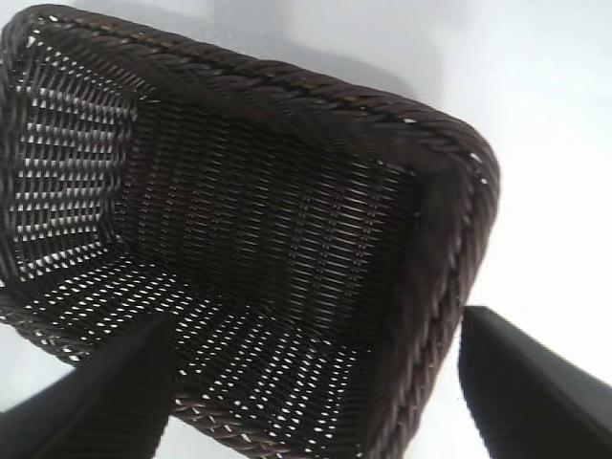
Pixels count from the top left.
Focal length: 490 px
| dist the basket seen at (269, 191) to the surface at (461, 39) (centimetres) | 16.1 |
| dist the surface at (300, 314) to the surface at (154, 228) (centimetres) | 12.8 |
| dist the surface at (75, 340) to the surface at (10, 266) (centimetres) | 7.1 |
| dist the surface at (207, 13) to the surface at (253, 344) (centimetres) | 23.9 |
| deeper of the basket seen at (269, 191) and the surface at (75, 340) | basket seen at (269, 191) |
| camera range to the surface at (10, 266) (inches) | 12.3 |
